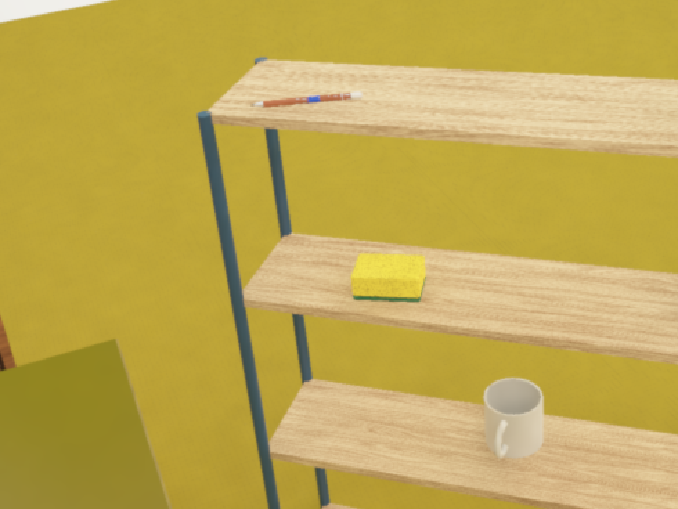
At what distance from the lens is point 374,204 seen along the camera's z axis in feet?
9.235

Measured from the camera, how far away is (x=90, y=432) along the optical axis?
82.0 cm

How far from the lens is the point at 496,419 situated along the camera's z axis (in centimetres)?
152.9

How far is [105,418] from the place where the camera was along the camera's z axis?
0.832 metres

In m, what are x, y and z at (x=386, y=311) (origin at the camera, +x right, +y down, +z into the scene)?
(0.063, 0.075, 1.411)

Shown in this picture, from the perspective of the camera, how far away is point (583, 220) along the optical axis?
2641mm

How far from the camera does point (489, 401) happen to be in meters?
1.578

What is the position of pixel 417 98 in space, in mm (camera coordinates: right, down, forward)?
(96, -190, 1303)

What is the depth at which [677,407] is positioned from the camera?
80.20 inches

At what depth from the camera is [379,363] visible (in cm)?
224.4

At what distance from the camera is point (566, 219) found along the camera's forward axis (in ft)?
8.707
